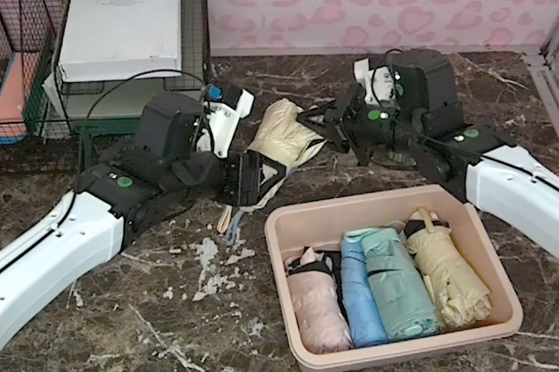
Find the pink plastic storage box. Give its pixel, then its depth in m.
(377, 274), 0.824 m
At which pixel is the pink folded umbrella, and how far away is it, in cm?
(323, 314), 81.6 cm
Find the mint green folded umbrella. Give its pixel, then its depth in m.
(404, 307), 0.768 m
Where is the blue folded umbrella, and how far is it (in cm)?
(367, 328), 79.3 cm
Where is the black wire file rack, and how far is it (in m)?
(35, 98), 1.076 m
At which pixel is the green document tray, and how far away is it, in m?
(96, 108), 0.696 m
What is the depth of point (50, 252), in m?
0.52
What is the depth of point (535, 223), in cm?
55.5
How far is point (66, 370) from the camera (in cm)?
84.6
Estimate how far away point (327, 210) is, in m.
0.84
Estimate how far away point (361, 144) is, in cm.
76.0
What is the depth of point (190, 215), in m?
1.00
